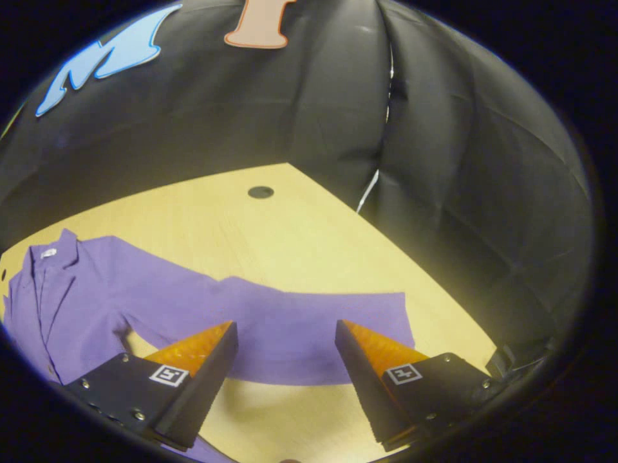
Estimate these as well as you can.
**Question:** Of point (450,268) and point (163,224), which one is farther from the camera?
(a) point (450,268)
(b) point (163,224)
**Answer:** (a)

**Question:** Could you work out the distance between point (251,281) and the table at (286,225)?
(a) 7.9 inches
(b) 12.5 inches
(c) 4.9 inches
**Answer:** (c)

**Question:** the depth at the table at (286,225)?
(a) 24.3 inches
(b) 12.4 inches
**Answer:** (b)

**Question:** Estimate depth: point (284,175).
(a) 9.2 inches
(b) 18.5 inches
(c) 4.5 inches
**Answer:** (b)

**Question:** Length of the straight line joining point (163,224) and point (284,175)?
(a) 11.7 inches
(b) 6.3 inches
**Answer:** (a)

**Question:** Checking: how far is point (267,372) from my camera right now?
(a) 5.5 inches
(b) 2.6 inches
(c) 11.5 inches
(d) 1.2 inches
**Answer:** (a)

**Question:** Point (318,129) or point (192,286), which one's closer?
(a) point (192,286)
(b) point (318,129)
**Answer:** (a)

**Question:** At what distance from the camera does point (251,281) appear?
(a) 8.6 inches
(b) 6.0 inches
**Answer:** (a)

